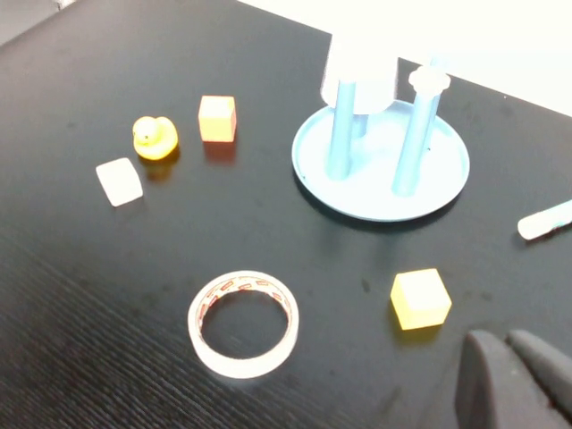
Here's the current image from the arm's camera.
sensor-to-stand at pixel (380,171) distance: 57.3 centimeters
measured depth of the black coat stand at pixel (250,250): not in view
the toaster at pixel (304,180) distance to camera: not in view
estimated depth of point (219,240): 52.8 centimeters
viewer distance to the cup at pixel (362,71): 51.3 centimeters
